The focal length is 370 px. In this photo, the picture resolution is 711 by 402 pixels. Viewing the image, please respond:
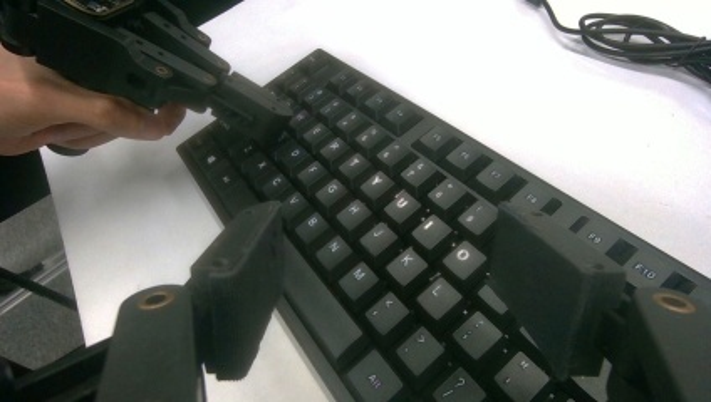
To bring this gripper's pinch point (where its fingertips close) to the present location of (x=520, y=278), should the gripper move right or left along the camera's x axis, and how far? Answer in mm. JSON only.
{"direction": "right", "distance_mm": 30}

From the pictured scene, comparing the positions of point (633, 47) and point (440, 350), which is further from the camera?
point (633, 47)

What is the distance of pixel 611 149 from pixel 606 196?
0.102ft

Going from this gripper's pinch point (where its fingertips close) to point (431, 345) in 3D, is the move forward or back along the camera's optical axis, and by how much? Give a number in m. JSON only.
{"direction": "forward", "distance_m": 0.022}

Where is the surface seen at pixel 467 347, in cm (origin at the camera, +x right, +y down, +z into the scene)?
(4.0, 5.3, 13.1)

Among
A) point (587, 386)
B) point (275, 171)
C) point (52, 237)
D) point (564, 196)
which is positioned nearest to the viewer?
point (587, 386)

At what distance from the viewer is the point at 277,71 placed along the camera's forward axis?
0.30m

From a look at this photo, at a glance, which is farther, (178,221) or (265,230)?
(178,221)

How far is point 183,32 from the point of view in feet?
0.67

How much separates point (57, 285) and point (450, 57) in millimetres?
1251

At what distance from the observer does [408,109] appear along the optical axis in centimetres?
20.7

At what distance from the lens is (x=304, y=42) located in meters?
0.32

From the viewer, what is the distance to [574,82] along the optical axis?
0.726 feet

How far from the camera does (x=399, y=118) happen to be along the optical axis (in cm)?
20.4

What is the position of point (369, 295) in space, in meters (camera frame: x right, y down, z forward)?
(0.006, 0.040, 0.152)

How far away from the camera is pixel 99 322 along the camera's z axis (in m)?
0.20

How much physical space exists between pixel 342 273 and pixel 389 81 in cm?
15.8

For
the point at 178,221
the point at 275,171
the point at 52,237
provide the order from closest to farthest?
1. the point at 275,171
2. the point at 178,221
3. the point at 52,237

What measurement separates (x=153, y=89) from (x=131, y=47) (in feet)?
0.06

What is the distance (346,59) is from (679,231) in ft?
0.77

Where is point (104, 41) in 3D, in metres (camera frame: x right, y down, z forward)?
(-0.109, -0.070, 0.158)

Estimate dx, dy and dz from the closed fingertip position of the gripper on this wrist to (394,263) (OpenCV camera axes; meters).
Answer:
(0.008, 0.020, 0.043)

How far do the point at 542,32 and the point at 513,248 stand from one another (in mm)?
234

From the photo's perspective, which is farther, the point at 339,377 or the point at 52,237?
the point at 52,237

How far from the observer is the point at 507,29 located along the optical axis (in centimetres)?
26.7

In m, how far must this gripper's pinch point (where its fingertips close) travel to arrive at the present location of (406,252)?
0.05

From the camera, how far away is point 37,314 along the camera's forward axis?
3.334ft
